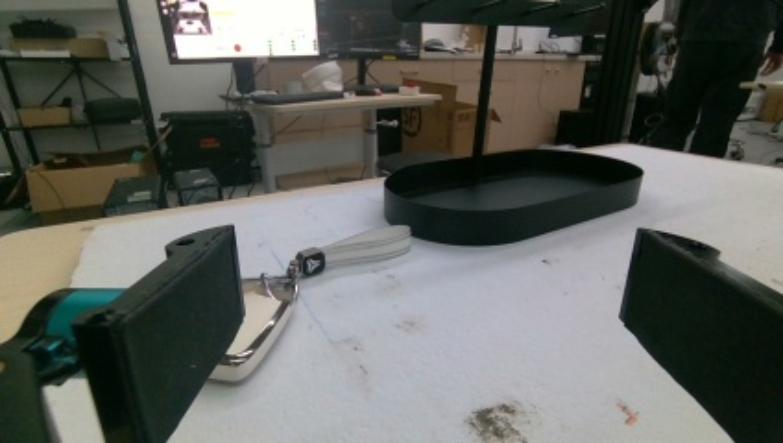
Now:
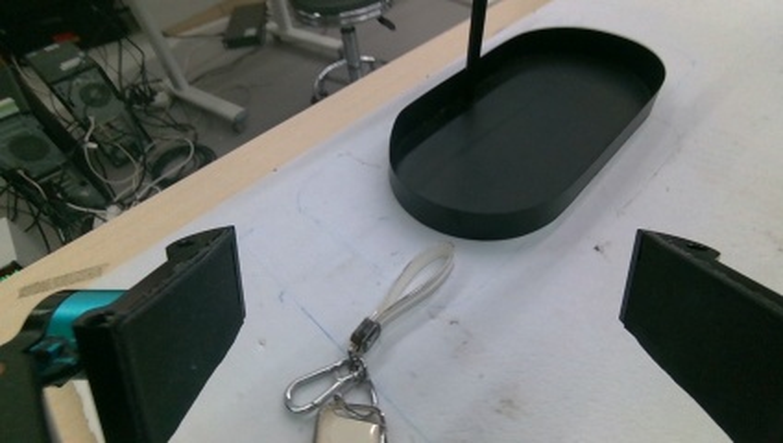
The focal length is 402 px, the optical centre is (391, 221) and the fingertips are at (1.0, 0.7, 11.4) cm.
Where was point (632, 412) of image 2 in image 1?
[527, 350]
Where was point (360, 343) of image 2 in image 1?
[301, 258]
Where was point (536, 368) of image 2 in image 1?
[448, 310]
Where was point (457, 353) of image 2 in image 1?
[381, 291]
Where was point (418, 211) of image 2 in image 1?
[395, 215]
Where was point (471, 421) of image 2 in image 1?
[369, 327]
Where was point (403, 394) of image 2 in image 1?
[320, 303]
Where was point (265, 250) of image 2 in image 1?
[265, 223]
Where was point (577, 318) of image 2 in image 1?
[503, 291]
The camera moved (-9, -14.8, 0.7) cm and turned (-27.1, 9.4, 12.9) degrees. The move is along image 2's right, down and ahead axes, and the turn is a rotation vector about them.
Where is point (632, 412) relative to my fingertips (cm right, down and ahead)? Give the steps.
Match in image 1: (527, 350)
Lens distortion: small
Without the rotation = (527, 350) rotated by (27.1, -9.4, -12.9) degrees = (457, 131)
Shift in y = 131 - 412 = -281 px
Pixels from centre = 131 - 221 = -90 px
Depth = (focal length × move down - pixels from centre × move ahead) / shift = (402 × (-14.8) - (-90) × 0.7) / (-281) = (-5949.6 - (-63)) / (-281) = -5886.6 / (-281) = 20.9 cm
Right of the camera ≈ 12.6 cm
Down from the camera ≈ 10.1 cm
Offset = (right, down, depth) - fingertips = (12.6, 10.1, 20.9) - (1.0, 0.7, 11.4) = (11.6, 9.4, 9.5) cm
Between the fingers? no
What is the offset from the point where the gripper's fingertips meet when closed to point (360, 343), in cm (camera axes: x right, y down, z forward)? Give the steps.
Match in image 1: (301, 258)
Lens distortion: small
Without the rotation = (301, 258) rotated by (27.1, -9.4, -12.9) degrees = (209, 89)
Shift in y = 89 - 343 = -254 px
Pixels from centre = 89 - 221 = -132 px
Depth = (focal length × move down - pixels from centre × move ahead) / shift = (402 × (-14.8) - (-132) × 0.7) / (-254) = (-5949.6 - (-92.4)) / (-254) = -5857.2 / (-254) = 23.1 cm
Right of the camera = (x - centre x) × depth / focal length = (360 - 391) × 23.1 / 402 = -1.8 cm
Down from the camera = (y - centre y) × depth / focal length = (343 - 221) × 23.1 / 402 = 7.0 cm
Offset = (right, down, depth) - fingertips = (-1.8, 7.0, 23.1) - (1.0, 0.7, 11.4) = (-2.8, 6.3, 11.7) cm
Between the fingers? no
